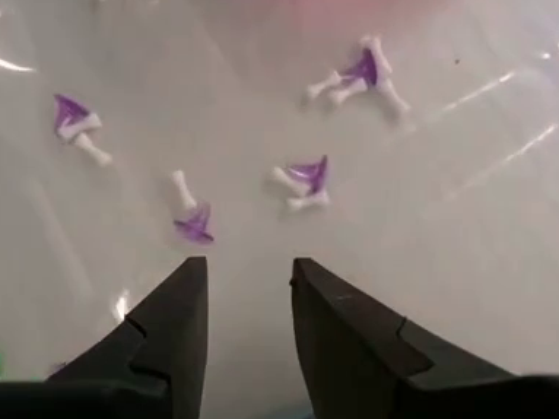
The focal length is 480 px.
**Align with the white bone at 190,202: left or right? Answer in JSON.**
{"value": "left"}

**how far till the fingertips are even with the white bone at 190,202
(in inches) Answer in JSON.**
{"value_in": 6.4}

